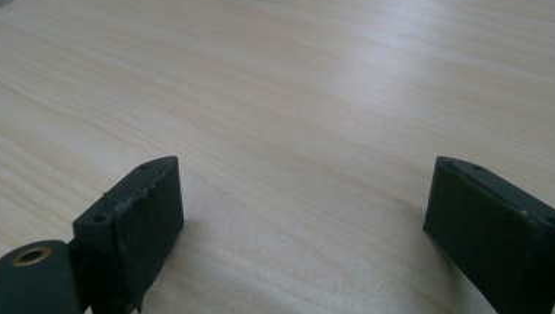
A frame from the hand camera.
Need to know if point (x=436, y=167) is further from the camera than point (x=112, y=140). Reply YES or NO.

NO.

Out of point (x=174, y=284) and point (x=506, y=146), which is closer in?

point (x=174, y=284)

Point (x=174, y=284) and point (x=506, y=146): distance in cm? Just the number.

13.2

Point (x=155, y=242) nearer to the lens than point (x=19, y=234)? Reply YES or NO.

YES.

